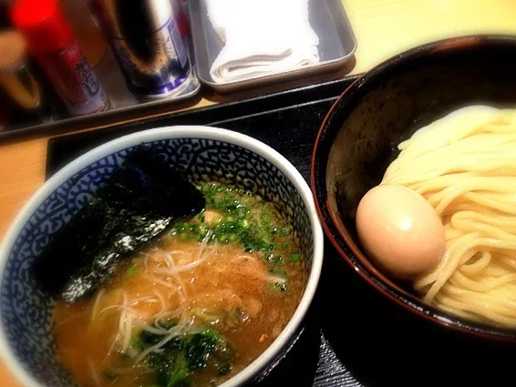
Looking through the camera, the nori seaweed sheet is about 394 mm away.
